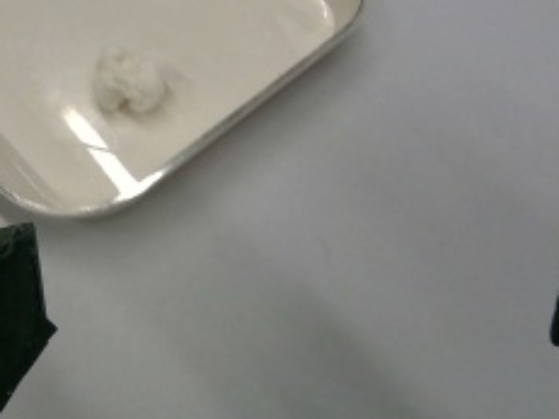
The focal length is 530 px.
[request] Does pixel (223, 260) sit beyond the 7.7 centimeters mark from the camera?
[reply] yes
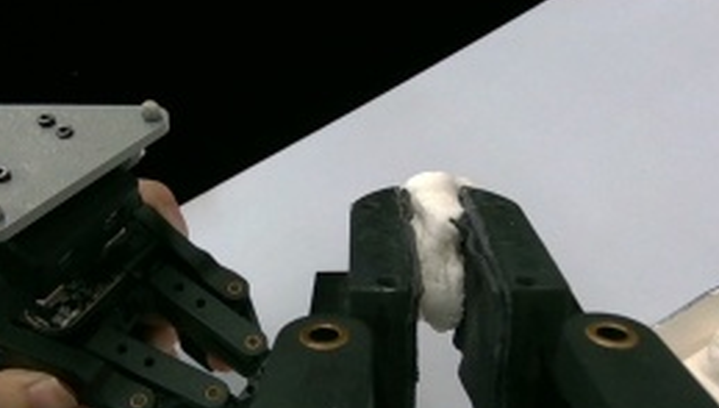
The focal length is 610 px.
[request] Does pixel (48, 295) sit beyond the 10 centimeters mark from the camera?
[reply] yes
